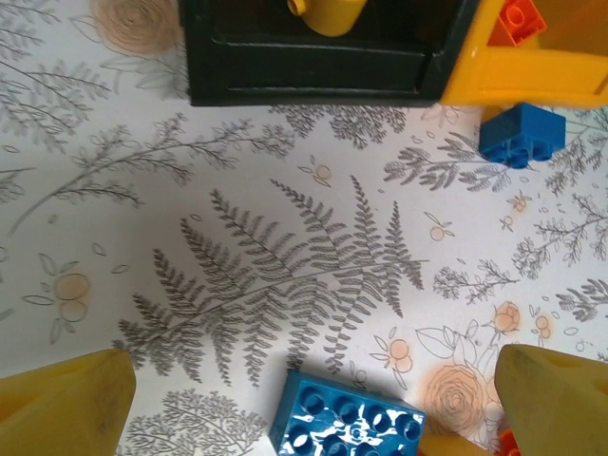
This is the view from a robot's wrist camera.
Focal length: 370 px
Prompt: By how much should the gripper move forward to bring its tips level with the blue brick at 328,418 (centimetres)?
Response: approximately 3.8 centimetres

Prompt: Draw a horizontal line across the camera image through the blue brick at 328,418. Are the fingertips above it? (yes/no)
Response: yes

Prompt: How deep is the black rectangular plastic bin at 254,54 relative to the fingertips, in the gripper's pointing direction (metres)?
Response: approximately 0.090 metres

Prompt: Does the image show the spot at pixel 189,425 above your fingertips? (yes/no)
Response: no

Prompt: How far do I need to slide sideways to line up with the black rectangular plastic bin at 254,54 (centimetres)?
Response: left 2.3 centimetres

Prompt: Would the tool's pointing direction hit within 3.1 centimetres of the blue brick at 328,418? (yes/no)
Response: no

